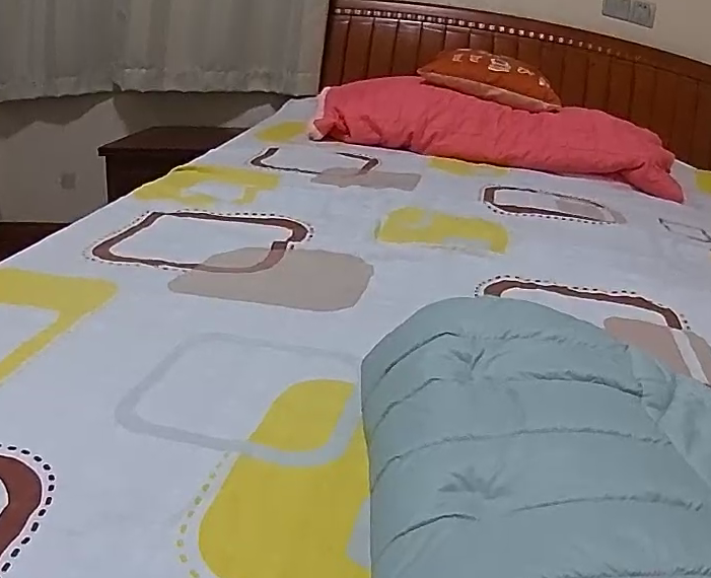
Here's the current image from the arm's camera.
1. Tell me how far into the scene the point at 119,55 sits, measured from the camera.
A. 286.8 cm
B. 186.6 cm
B
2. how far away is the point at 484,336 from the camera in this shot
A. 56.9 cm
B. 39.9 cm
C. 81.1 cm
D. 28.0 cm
B
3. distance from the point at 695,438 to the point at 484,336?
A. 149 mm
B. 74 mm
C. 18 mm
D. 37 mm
A
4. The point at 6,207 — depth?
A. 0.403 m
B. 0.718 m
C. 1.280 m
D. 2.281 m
D
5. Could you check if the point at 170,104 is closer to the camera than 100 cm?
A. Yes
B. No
B
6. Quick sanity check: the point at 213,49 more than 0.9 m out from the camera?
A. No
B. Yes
B
